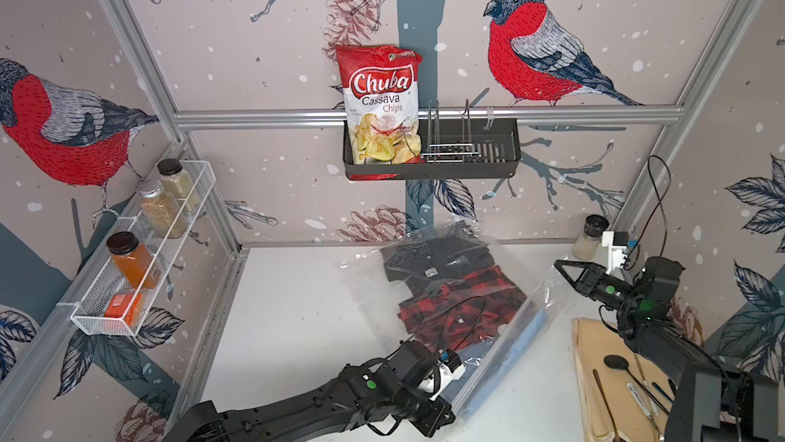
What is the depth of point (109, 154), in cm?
78.1
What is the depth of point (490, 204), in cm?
121.6
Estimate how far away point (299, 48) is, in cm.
87.3
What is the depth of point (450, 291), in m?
1.083
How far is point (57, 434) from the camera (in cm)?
64.0
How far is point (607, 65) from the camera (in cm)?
90.1
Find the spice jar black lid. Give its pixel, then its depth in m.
(168, 166), 0.815 m
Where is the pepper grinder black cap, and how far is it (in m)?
(594, 226), 1.123 m
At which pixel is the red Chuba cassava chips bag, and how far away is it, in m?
(380, 84), 0.830 m
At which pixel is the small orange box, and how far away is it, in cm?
(120, 306), 67.9 cm
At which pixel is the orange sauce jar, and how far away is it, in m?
(130, 256), 0.672 m
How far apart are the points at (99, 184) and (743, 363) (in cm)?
132.2
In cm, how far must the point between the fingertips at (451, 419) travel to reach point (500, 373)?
14.2
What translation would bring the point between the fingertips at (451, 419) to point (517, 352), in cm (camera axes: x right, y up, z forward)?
15.0, 11.7, 7.3
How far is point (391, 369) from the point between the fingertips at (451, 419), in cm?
22.6
